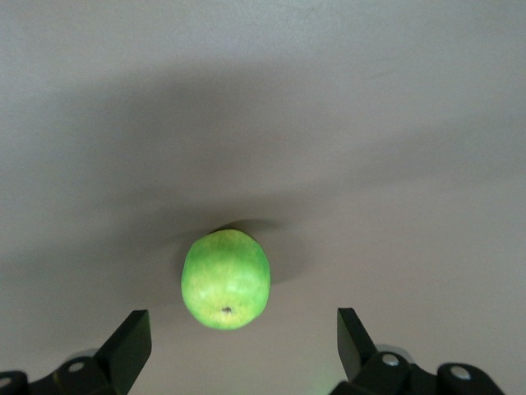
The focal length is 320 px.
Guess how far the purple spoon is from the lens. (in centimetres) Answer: The camera can't see the purple spoon from here.
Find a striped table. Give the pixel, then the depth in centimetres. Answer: I don't see the striped table anywhere in the frame.
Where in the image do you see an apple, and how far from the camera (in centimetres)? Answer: (226, 278), 25.2 centimetres
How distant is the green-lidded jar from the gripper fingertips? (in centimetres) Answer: I can't spot any green-lidded jar.
